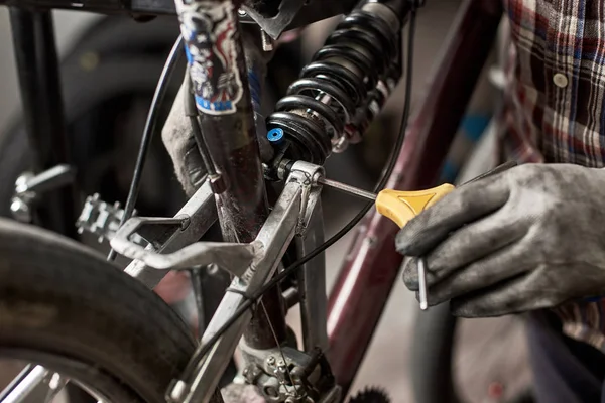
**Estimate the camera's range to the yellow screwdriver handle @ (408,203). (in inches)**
It's 28.6 inches away.

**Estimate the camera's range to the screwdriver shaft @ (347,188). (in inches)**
It's 29.0 inches away.

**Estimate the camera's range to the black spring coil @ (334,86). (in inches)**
It's 32.1 inches away.

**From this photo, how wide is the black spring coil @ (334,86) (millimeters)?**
I'd estimate 57 millimeters.

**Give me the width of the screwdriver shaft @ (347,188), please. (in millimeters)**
About 6 millimeters, judging by the image.

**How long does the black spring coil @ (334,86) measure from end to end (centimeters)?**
13.8 centimeters.

